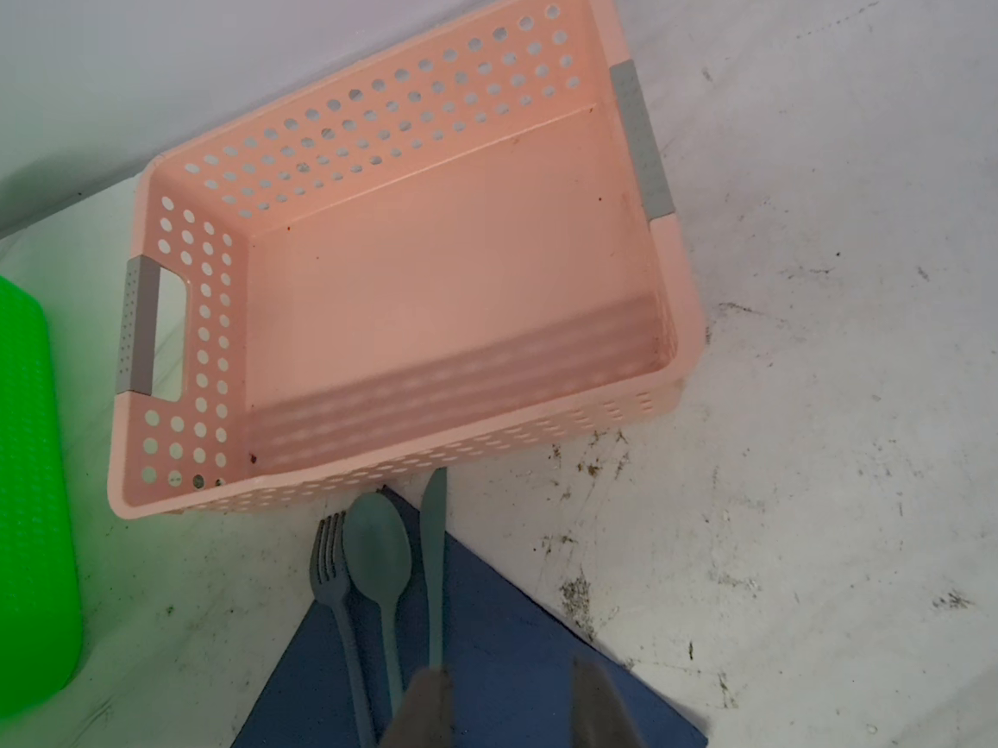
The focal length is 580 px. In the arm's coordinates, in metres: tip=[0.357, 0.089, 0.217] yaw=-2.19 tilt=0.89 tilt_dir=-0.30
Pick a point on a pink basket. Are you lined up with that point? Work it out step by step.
Pink basket: at (453, 277)
Spot straight below the gripper: (653, 632)
Error right in the picture: about -0.101 m
Error up in the picture: about 0.187 m
Picture right, in the arm's axes = (cos(yaw), sin(yaw)) = (cos(-2.19), sin(-2.19)) = (-0.580, -0.814)
Picture up, in the arm's axes = (-sin(yaw), cos(yaw)) = (0.814, -0.580)
Move = error right * picture right + error up * picture up = -0.101 * (-0.580, -0.814) + 0.187 * (0.814, -0.580) = (0.211, -0.026) m
New position = tip + move = (0.357, 0.089) + (0.211, -0.026) = (0.568, 0.063) m
Distance to move = sqrt(0.211^2 + (-0.026)^2) = 0.213 m
Lined up (within 0.02 m)? 0.213 >= 0.02, so no
